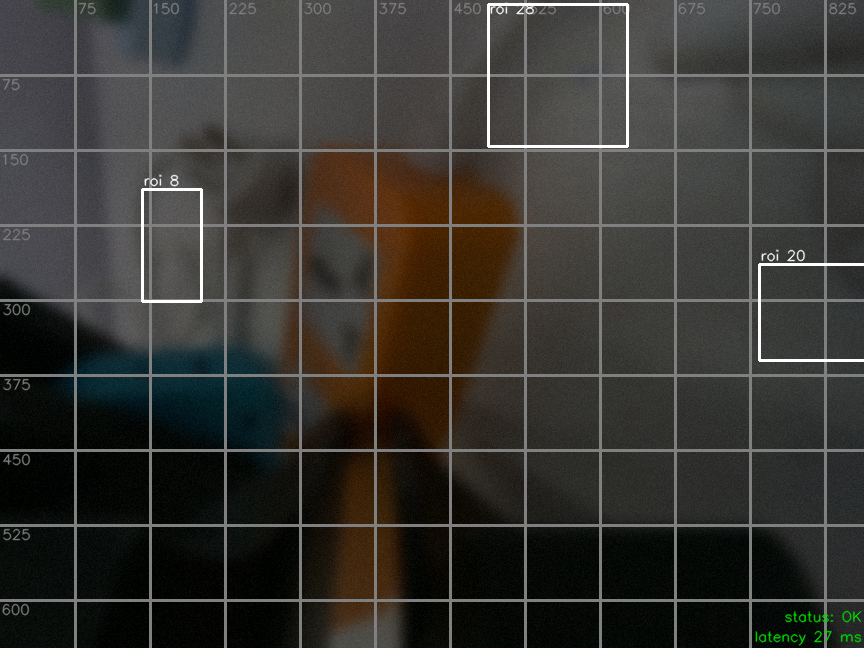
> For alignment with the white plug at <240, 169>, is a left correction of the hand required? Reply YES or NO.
YES
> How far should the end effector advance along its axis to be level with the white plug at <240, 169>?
About 11.1 centimetres along the axis.
